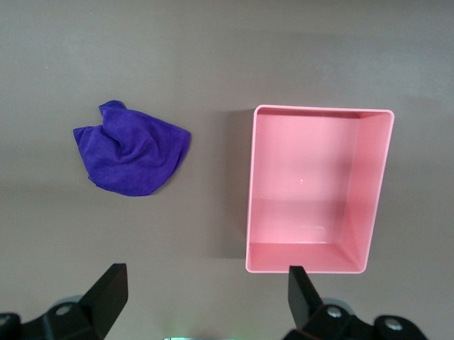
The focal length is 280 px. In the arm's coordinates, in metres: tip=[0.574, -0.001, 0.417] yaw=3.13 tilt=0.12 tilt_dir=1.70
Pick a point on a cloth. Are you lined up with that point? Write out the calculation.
Cloth: pixel (133, 152)
Where the gripper would land: (218, 152)
Offset right in the picture ≈ -0.165 m
Offset up in the picture ≈ 0.009 m
Picture right, in the arm's axes = (cos(yaw), sin(yaw)) = (cos(3.13), sin(3.13)) = (-1.000, 0.012)
Picture up, in the arm's axes = (-sin(yaw), cos(yaw)) = (-0.012, -1.000)
Move = offset right × picture right + offset up × picture up = -0.165 × (-1.000, 0.012) + 0.009 × (-0.012, -1.000) = (0.165, -0.011) m
Target = tip + move = (0.574, -0.001) + (0.165, -0.011) = (0.739, -0.012) m
Length of the move = √(0.165² + (-0.011)²) = 0.165 m
Lined up (within 0.02 m)? 0.165 ≥ 0.02, so no
